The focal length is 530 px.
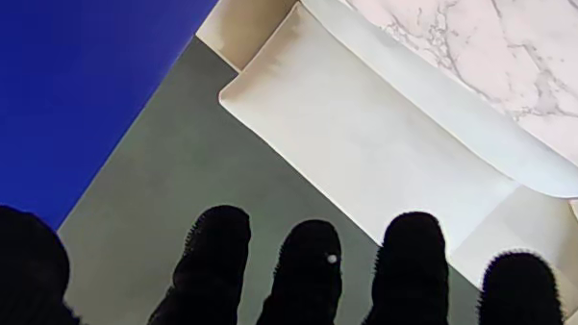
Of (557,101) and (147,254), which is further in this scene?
(147,254)

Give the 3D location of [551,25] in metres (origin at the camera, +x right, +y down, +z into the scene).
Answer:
(0.134, -0.070, 0.278)

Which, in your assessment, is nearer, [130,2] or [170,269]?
[130,2]

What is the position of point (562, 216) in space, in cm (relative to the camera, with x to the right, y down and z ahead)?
(28.1, 5.6, 56.1)

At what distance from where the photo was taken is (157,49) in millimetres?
194

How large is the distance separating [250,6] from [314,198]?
236 mm

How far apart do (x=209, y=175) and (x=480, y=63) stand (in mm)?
326

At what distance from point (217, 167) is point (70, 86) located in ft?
1.43

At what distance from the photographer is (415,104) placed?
1.917ft

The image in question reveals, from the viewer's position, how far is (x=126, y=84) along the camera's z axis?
19.1cm

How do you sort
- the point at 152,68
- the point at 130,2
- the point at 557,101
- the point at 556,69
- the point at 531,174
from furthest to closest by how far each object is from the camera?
the point at 531,174 > the point at 557,101 > the point at 556,69 > the point at 152,68 > the point at 130,2

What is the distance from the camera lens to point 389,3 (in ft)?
1.29

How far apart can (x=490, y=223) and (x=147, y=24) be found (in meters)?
0.48

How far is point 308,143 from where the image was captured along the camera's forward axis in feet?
1.93

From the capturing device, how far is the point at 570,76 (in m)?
0.31

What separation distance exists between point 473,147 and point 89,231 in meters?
0.44

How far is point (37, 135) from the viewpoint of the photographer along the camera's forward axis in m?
0.17

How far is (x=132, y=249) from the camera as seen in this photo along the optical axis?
1.940 ft

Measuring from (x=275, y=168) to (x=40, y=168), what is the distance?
41.8 centimetres

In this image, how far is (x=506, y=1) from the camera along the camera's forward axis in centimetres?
28.9

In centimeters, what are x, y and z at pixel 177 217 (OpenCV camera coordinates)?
(-12.8, 6.3, 59.3)

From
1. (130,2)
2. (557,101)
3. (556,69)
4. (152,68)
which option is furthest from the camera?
(557,101)

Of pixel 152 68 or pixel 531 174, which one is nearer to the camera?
pixel 152 68
